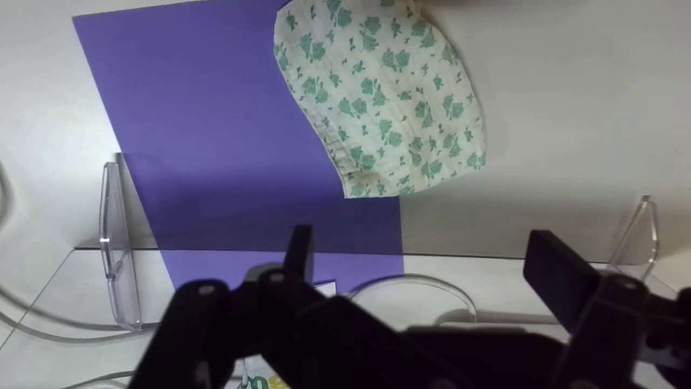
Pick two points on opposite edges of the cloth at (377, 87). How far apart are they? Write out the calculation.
Real size ~ 14.9 cm
Edges: (308, 118), (456, 54)
Apparent size = sqrt((456 - 308)**2 + (118 - 54)**2) = 161 px
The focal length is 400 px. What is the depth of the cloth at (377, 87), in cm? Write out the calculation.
Depth = focal length * real size / apparent size = 400 * 14.9 / 161 = 37.0 cm
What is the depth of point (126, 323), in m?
0.41
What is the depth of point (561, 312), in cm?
13.5
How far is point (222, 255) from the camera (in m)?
0.43
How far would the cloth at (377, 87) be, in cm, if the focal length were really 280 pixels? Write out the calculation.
Depth = focal length * real size / apparent size = 280 * 14.9 / 161 = 25.9 cm
